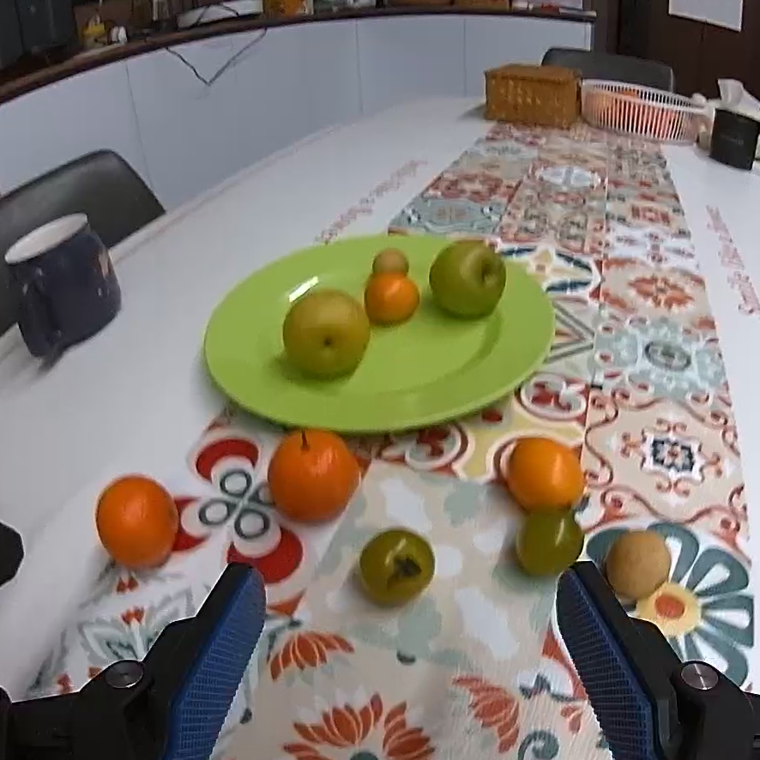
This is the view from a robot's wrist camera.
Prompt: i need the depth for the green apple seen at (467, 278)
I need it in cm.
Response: Around 31.9 centimetres.

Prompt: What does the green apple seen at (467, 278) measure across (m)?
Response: Around 0.049 metres.

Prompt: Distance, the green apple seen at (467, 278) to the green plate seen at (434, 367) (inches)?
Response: Around 2.4 inches.

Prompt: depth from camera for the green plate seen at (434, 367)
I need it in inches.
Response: Around 12.2 inches.

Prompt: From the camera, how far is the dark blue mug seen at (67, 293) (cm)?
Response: Around 33.8 centimetres.

